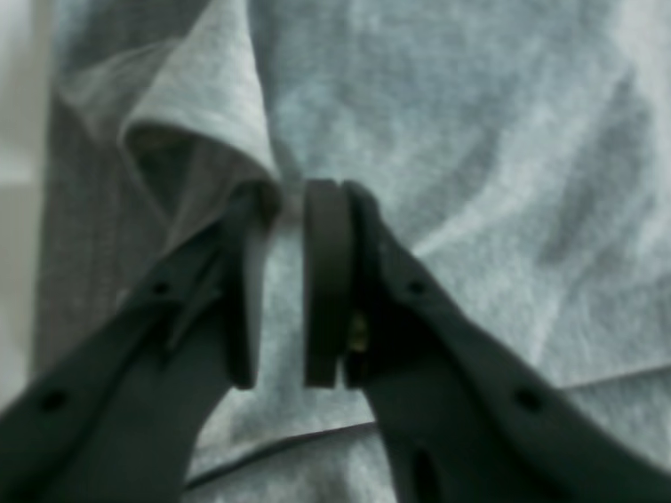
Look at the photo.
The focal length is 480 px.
Estimate the real-world distance between the spot at pixel (575, 376) and the spot at pixel (361, 232). Answer: 0.105 meters
Estimate the real-world distance between the spot at pixel (634, 222) and the spot at pixel (43, 71). Answer: 0.162 meters
Estimate the real-world distance between the spot at pixel (147, 209) and the spot at pixel (466, 137). Answer: 0.082 meters
Tell me the distance between the camera and the spot at pixel (634, 222). Answer: 0.144 meters
Find the depth of the spot at pixel (466, 137). Answer: 0.123 meters
How far does the camera sit from the spot at pixel (595, 160)? Answer: 0.140 meters
